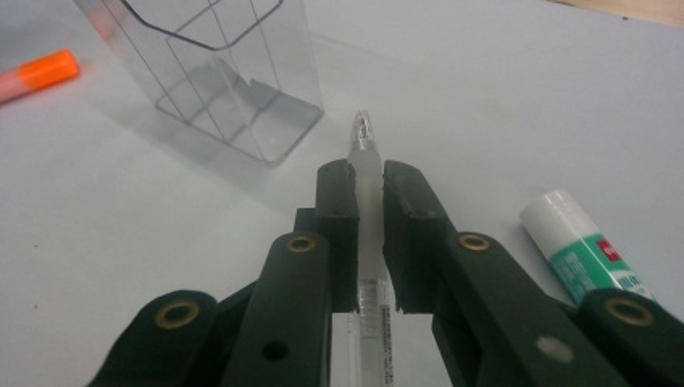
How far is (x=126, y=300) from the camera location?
0.605 feet

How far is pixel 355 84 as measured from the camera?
10.21 inches

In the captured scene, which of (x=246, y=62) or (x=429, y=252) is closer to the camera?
(x=429, y=252)

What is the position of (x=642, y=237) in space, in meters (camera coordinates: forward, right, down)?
(0.176, 0.152, 0.023)

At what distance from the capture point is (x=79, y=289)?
190 millimetres

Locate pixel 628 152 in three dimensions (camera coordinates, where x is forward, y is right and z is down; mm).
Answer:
(204, 168, -24)

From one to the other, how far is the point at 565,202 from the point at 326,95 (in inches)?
6.56

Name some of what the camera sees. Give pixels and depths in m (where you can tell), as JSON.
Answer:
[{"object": "glue stick", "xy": [583, 249], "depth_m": 0.150}, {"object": "clear organiser", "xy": [210, 68]}]

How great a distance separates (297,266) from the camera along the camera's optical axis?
67mm

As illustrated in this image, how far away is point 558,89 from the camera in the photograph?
23.7cm

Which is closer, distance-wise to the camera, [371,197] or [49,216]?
[371,197]

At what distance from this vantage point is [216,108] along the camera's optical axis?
0.657 feet

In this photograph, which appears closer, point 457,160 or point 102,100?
point 457,160

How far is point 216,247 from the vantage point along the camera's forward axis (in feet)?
0.65

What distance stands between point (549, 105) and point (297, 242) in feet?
0.73

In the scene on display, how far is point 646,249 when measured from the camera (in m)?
0.17

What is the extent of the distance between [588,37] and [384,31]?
15.3cm
